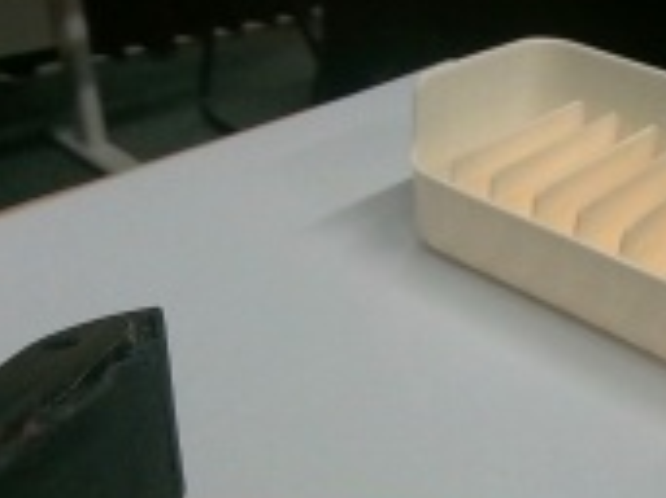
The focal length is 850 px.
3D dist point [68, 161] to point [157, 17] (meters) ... 0.72
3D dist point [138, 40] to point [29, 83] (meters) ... 0.33
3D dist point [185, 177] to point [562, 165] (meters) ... 0.24
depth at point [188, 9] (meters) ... 2.60
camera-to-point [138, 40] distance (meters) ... 2.55
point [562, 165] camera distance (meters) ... 0.45
